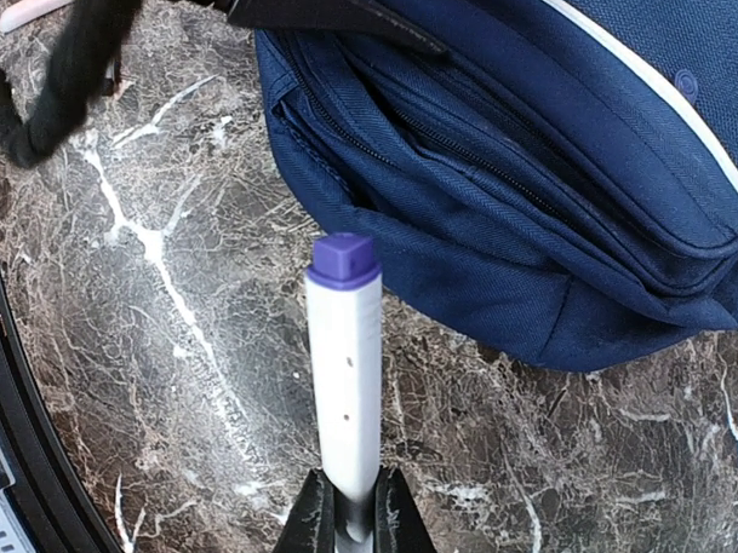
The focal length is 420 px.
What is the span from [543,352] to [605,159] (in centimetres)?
8.2

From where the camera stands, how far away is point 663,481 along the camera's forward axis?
190 millimetres

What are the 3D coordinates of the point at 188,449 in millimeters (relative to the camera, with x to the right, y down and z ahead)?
(-91, 88, 185)

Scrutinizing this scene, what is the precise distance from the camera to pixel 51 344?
18.7 centimetres

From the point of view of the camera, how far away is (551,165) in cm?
13.8

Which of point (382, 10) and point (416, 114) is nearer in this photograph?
point (382, 10)

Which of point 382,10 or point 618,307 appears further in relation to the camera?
point 618,307

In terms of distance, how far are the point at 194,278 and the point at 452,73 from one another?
5.93 inches

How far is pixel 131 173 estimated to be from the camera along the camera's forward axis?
0.197 m

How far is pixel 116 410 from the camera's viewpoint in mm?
185

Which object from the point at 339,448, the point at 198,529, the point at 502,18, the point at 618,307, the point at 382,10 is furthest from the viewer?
the point at 198,529

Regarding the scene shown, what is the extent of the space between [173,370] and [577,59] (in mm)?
227

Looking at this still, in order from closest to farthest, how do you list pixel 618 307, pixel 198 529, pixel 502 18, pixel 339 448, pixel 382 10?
pixel 339 448 → pixel 382 10 → pixel 502 18 → pixel 618 307 → pixel 198 529

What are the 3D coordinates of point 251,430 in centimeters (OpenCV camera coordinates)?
(-5.7, 7.5, 18.7)

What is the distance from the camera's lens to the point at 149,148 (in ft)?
0.651

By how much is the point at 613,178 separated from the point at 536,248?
42 millimetres

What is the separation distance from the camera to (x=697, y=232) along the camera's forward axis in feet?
0.424

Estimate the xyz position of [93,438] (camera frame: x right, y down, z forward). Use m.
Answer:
(-0.152, 0.090, 0.183)

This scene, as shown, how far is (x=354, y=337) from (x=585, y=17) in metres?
0.155

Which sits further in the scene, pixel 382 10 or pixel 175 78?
pixel 175 78

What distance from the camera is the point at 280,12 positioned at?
0.097 m

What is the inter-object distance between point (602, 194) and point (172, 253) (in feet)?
0.643

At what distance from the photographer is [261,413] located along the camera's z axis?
0.188 m
